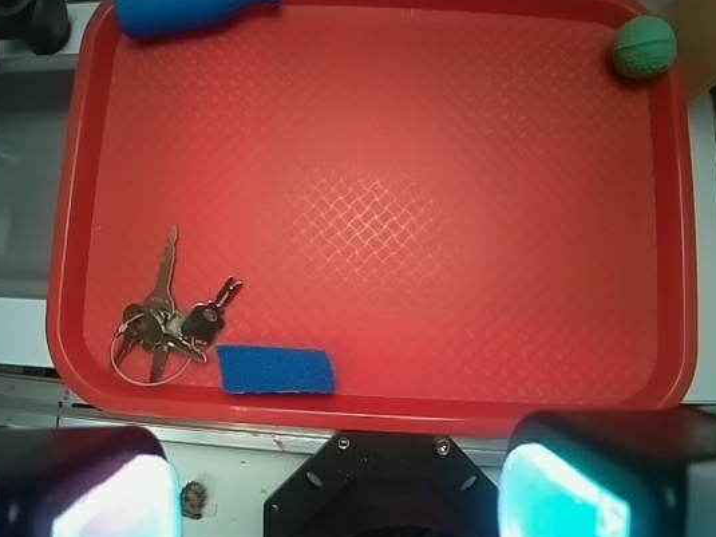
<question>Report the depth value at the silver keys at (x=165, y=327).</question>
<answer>10.9 inches</answer>
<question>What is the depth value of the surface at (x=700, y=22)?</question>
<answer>11.0 inches</answer>
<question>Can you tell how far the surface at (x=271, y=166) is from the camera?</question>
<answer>11.8 inches</answer>
